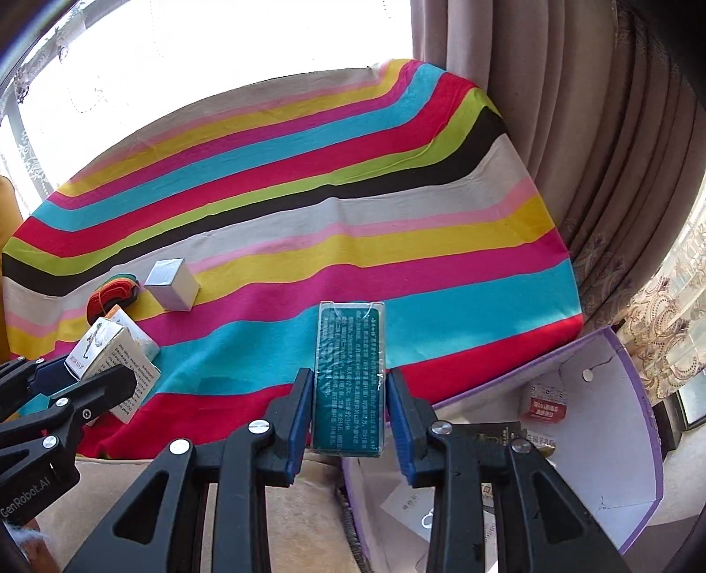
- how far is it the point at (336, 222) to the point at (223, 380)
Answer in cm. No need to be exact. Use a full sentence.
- The estimated distance from the point at (223, 380) to the point at (336, 222) is 21 cm.
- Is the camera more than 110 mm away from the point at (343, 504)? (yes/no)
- yes
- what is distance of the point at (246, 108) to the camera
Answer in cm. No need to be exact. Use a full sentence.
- Seen from the camera, the point at (246, 108) lies at a depth of 41 cm.
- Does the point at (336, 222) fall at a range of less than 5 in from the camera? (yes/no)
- no
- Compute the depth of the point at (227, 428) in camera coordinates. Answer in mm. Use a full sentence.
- The point at (227, 428) is at a depth of 177 mm.
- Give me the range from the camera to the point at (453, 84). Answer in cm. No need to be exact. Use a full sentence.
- The camera sees the point at (453, 84) at a depth of 27 cm.
